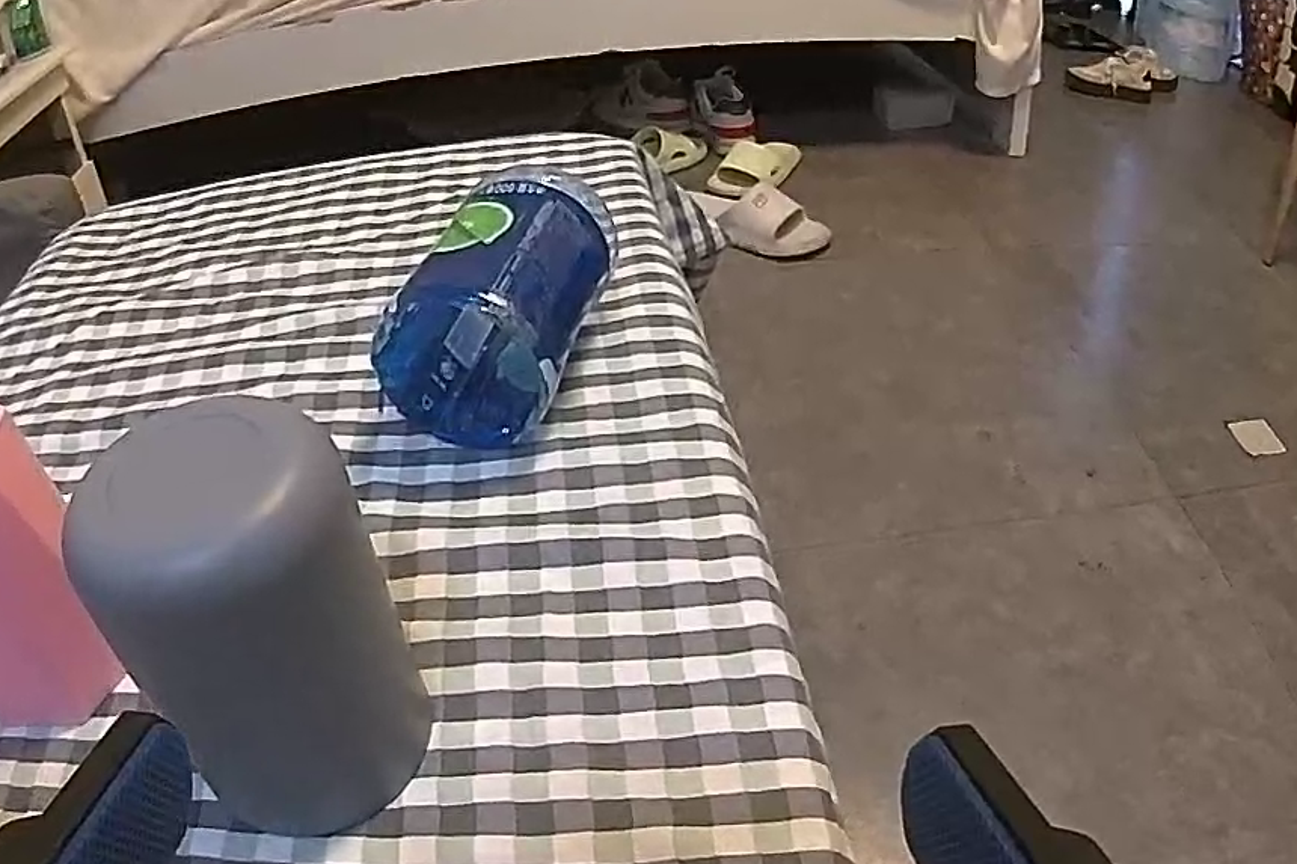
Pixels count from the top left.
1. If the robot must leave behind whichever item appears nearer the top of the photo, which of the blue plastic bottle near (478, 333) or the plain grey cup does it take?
The plain grey cup.
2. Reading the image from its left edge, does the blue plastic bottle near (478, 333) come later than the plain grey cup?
Yes.
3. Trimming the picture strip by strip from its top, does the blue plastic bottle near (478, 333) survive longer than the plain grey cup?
No.
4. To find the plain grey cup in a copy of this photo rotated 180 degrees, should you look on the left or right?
Right.
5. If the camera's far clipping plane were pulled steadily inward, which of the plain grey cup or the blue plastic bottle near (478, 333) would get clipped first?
The blue plastic bottle.
